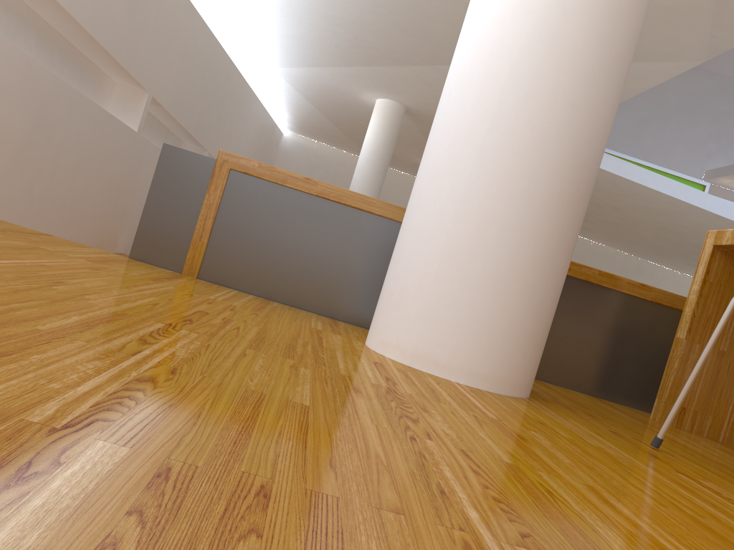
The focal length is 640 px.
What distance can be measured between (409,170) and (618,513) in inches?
479

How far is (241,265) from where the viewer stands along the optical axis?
2.02 metres

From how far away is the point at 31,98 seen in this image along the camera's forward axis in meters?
2.60

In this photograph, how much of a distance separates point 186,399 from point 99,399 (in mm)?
98

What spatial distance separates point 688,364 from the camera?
1.89 m

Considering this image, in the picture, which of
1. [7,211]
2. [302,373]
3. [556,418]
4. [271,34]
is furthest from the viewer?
[271,34]

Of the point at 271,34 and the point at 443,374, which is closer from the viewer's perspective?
the point at 443,374

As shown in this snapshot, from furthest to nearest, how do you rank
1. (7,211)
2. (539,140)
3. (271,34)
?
1. (271,34)
2. (7,211)
3. (539,140)

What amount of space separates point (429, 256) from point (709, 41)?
483 cm

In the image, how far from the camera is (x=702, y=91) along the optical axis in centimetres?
1348

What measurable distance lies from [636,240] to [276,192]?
37.4 ft

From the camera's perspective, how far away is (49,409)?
0.49m

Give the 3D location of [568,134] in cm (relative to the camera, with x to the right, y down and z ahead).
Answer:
(45, -31, 141)

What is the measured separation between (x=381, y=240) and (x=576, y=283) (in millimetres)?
668

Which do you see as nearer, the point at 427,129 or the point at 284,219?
the point at 284,219

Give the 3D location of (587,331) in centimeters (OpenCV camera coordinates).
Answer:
(74, 19, 212)

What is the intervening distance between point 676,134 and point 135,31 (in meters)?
12.8

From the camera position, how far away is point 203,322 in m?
1.15

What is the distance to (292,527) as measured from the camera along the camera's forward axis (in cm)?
41

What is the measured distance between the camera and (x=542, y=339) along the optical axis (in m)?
1.49

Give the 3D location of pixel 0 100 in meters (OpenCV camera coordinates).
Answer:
(-1.37, -0.65, 2.37)

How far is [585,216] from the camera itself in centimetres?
1158

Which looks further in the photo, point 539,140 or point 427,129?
point 427,129
